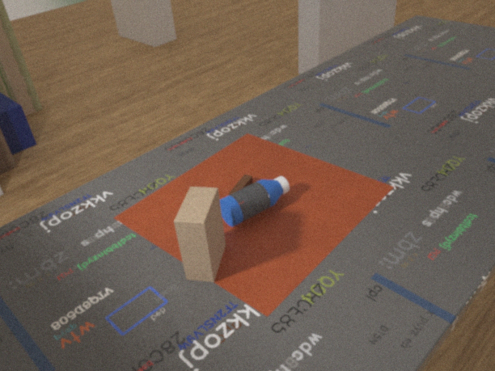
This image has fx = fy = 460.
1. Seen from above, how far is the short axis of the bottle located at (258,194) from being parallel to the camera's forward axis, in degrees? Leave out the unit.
36
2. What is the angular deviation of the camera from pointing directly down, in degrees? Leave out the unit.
54
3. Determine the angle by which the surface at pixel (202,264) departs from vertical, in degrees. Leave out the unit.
0
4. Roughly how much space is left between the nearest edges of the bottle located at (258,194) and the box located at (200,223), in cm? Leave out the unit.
3
